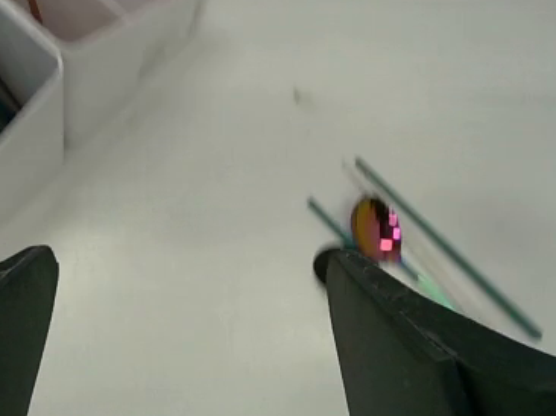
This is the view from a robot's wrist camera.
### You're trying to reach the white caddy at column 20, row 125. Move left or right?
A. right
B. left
B.

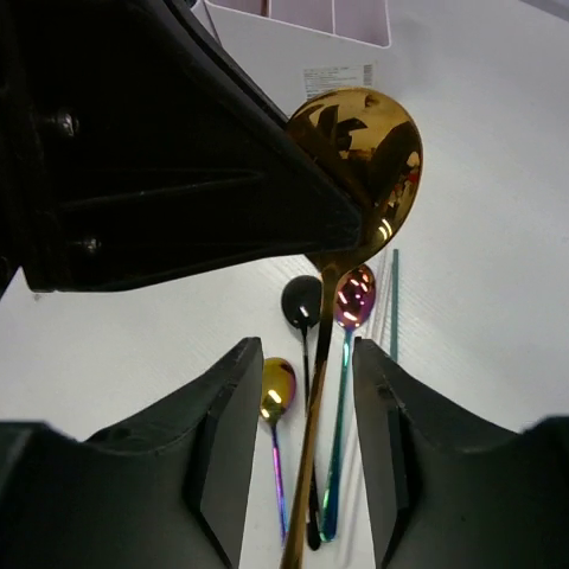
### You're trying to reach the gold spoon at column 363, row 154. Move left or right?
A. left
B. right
B.

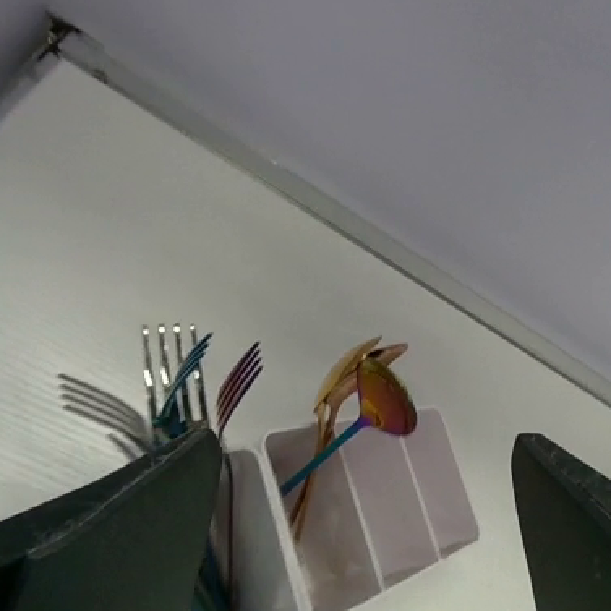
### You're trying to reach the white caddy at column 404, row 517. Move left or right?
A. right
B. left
A.

